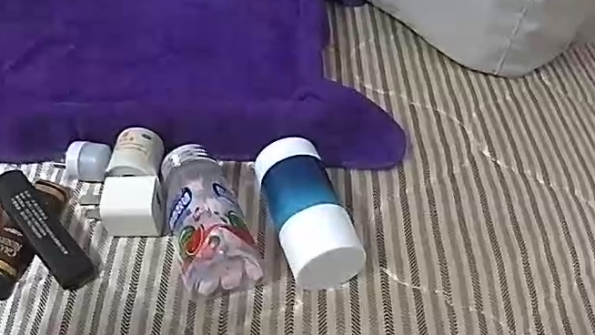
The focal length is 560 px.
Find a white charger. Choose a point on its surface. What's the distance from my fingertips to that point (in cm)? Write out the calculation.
Where the fingertips would meet: pixel (264, 334), depth ≈ 12.9 cm
White charger: pixel (129, 208), depth ≈ 28.2 cm
Ahead = object depth - fingertip depth = 28.2 - 12.9 = 15.3 cm
Right of the fingertips ≈ -6.8 cm
Down from the fingertips ≈ -2.2 cm
Total distance = √(ahead² + right² + down²) = √(15.3² + (-6.8)² + (-2.2)²) = 16.9 cm
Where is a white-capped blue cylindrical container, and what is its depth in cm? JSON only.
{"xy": [321, 245], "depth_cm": 25.2}
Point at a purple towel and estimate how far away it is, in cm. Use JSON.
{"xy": [205, 47], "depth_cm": 40.4}
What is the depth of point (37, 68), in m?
0.399
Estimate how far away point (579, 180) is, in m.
0.311
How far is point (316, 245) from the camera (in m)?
0.253
